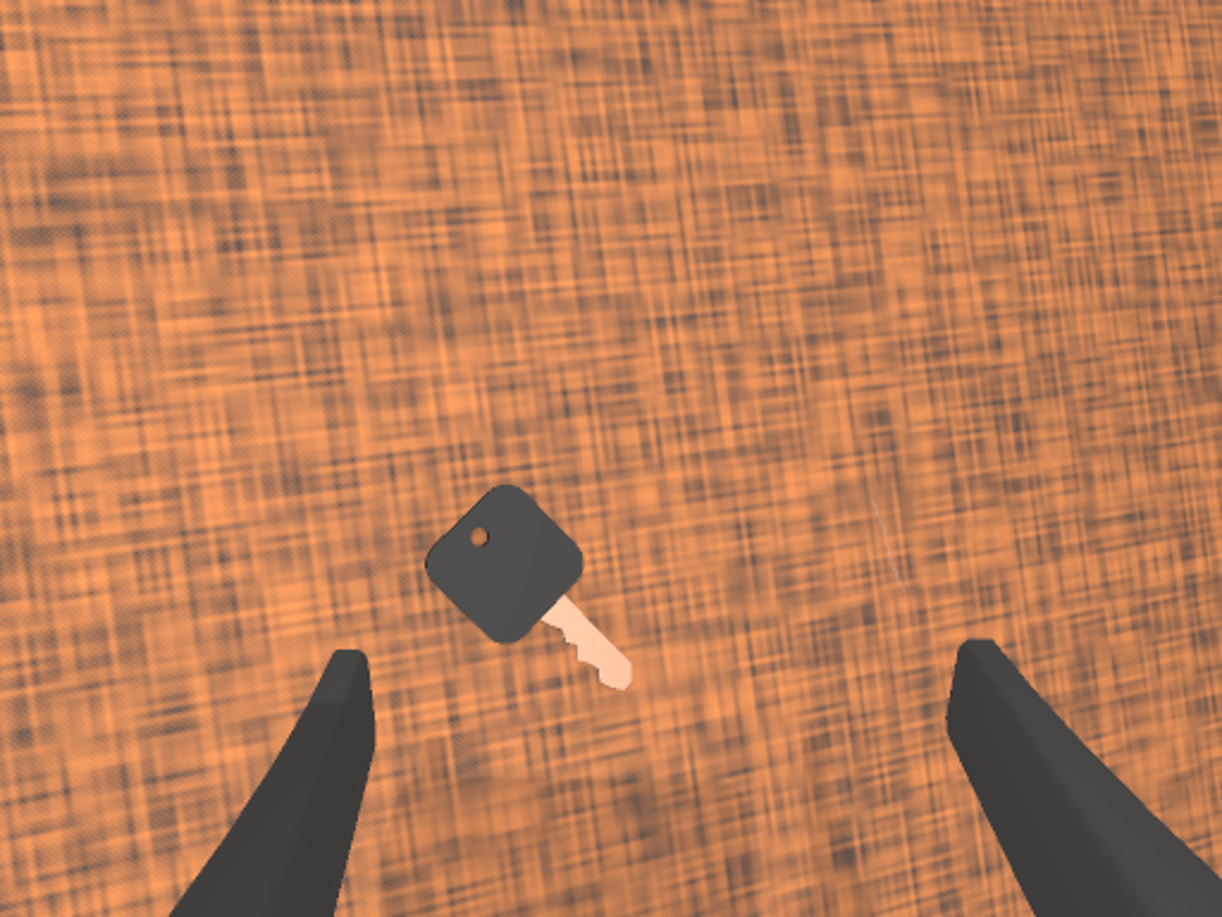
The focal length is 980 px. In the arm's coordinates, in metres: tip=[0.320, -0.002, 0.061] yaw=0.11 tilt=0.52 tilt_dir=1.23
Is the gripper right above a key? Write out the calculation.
Key: pixel (519, 579)
Where the gripper would land: (512, 601)
Error right in the image ≈ 0.002 m
Error up in the image ≈ 0.005 m
Image right, in the arm's axes = (cos(yaw), sin(yaw)) = (cos(0.11), sin(0.11)) = (0.994, 0.110)
Image up, in the arm's axes = (-sin(yaw), cos(yaw)) = (-0.110, 0.994)
Move = error right * image right + error up * image up = 0.002 * (0.994, 0.110) + 0.005 * (-0.110, 0.994) = (0.001, 0.005) m
Target = tip + move = (0.320, -0.002) + (0.001, 0.005) = (0.321, 0.003) m
Length of the move = sqrt(0.001^2 + 0.005^2) = 0.005 m
Lined up (within 0.02 m)? 0.005 < 0.02, so yes
